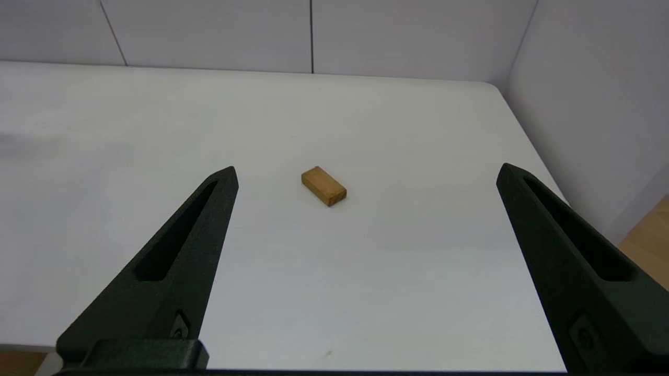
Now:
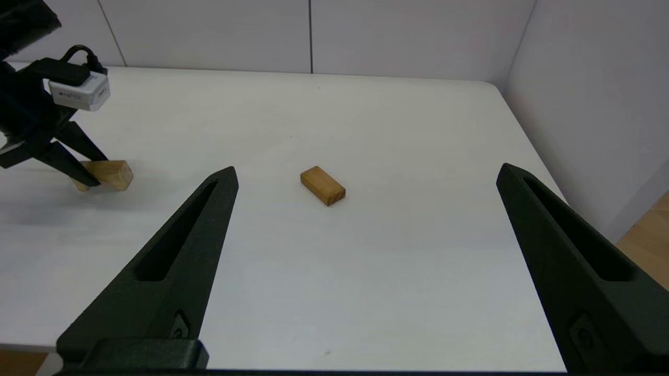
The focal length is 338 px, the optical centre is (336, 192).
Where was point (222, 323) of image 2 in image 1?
[223, 323]
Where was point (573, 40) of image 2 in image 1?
[574, 41]
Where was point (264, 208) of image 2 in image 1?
[264, 208]
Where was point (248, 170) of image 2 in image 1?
[247, 170]
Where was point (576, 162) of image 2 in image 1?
[577, 163]
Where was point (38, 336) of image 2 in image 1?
[38, 335]
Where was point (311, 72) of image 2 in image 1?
[312, 72]
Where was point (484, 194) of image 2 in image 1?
[485, 195]
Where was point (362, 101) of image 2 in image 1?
[362, 101]
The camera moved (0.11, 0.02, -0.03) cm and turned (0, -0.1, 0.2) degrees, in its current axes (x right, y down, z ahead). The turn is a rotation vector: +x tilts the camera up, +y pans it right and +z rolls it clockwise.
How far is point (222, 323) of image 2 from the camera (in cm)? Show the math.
Same point in image 1: (223, 323)
Lens distortion: small
With the camera's turn undone = (223, 323) rotated by (0, 0.1, -0.2) degrees = (224, 323)
Parallax in x = 224 - 222 = 2 px, too small to triangulate
Estimated depth: about 30.7 cm
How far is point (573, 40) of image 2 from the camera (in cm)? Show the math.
Same point in image 1: (574, 41)
Lens distortion: small
With the camera's turn undone = (574, 41) rotated by (0, 0.1, -0.2) degrees = (574, 40)
Parallax in x = 574 - 573 = 1 px, too small to triangulate
Estimated depth: about 48.8 cm
